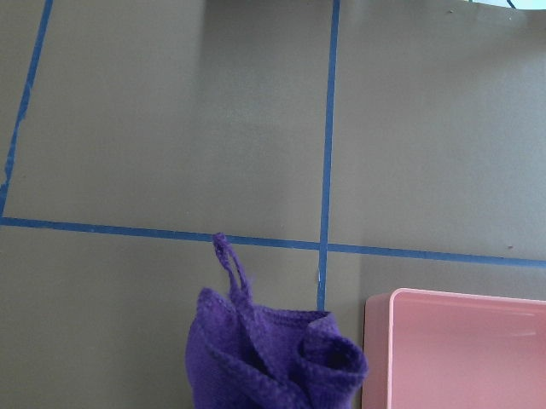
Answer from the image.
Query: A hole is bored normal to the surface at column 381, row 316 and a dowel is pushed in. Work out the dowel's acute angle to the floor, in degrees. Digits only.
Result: 5
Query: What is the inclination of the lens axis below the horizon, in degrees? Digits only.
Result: 77
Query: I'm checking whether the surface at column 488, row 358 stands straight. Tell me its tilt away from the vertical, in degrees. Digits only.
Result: 89
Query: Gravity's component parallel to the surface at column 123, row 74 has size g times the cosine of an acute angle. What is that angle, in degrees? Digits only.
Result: 90
